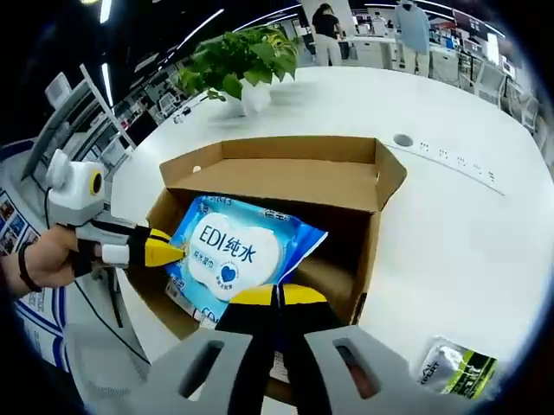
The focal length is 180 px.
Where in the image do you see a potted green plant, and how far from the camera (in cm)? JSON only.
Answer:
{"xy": [244, 60], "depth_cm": 36.1}

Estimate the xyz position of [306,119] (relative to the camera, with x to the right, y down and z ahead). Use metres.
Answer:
(0.071, -0.207, 0.406)

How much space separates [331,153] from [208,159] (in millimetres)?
228

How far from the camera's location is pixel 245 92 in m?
0.46

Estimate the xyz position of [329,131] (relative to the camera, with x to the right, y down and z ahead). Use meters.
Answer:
(0.108, -0.152, 0.349)

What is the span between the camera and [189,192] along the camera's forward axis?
0.23 m

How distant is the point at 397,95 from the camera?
372 millimetres

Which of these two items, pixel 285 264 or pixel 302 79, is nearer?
pixel 285 264

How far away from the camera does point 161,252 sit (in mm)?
163

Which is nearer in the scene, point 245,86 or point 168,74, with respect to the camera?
point 245,86

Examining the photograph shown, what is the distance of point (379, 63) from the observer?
5.691ft

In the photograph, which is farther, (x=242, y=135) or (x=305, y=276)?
(x=242, y=135)

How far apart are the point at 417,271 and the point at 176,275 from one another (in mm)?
275

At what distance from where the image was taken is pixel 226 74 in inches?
14.91

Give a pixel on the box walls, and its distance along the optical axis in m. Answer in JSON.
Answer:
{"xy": [368, 252], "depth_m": 0.111}

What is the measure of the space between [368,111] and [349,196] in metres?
0.33

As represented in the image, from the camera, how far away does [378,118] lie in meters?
0.33

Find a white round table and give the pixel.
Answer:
[467, 233]

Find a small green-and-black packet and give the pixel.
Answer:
[454, 367]

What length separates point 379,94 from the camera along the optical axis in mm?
395

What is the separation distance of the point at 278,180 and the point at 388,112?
0.35 metres
